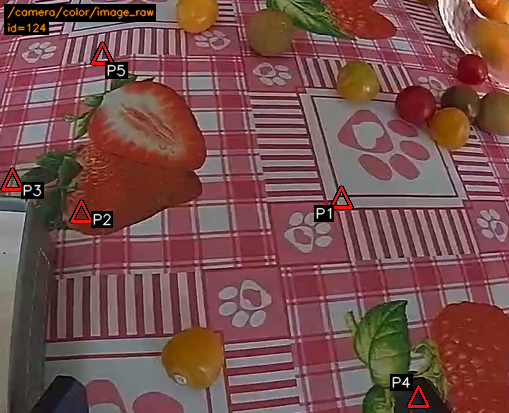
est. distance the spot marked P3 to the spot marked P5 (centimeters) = 8.6
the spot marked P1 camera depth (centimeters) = 18.7
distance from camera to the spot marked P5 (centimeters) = 21.4
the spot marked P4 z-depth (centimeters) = 9.3
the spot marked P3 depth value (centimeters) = 17.0
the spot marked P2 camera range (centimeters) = 16.6
